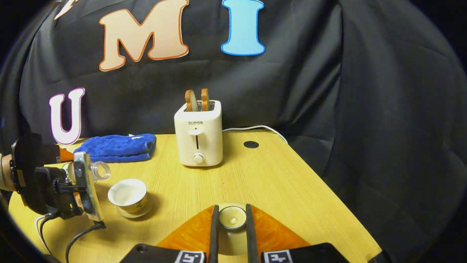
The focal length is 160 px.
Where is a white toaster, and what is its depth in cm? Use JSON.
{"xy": [197, 124], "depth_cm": 39.6}
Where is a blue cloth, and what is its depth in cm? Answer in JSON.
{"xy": [111, 149], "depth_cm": 47.6}
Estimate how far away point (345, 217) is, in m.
0.244
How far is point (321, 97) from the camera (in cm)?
60.6
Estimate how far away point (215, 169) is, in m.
0.452
